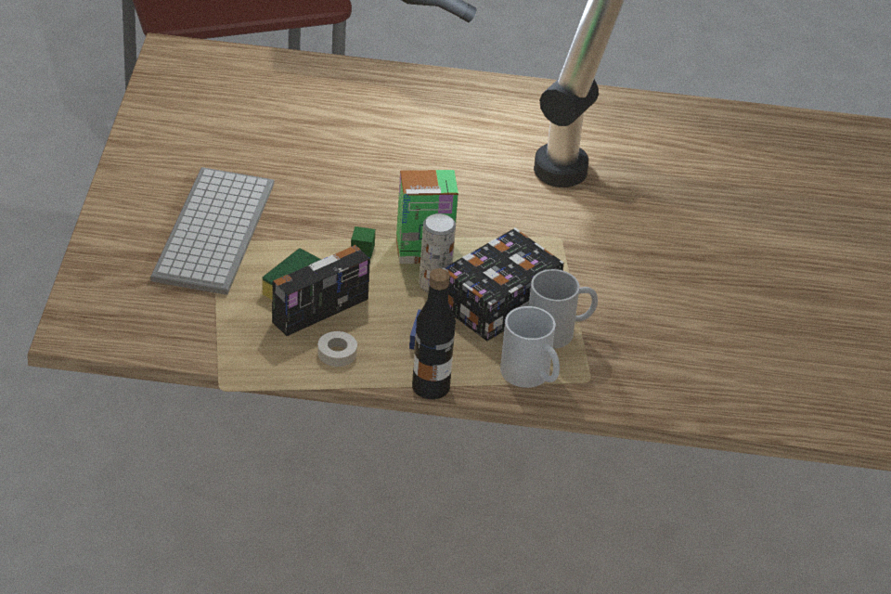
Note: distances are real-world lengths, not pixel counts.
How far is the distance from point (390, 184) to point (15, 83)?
160.3 cm

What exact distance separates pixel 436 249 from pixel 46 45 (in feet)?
6.570

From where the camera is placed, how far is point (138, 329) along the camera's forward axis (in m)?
3.666

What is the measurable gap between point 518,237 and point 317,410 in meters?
0.905

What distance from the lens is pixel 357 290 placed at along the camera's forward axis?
3720mm

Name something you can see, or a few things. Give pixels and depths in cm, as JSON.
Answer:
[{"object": "mug", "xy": [561, 302], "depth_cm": 362.5}]

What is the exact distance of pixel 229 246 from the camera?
3809 mm

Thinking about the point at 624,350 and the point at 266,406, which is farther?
the point at 266,406

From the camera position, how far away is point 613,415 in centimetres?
358.4

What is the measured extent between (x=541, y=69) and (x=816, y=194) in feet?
4.994

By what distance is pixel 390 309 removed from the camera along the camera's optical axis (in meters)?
3.738

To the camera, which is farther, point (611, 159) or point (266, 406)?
point (266, 406)

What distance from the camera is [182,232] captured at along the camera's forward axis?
12.553 ft

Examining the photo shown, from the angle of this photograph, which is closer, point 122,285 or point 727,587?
point 122,285

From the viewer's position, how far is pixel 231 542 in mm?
4254

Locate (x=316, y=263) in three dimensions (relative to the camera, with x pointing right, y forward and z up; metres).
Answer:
(-0.207, 3.677, 0.054)

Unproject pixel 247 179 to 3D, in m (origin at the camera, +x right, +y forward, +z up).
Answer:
(-0.341, 3.943, 0.202)

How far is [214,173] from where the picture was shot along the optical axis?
395.1 centimetres
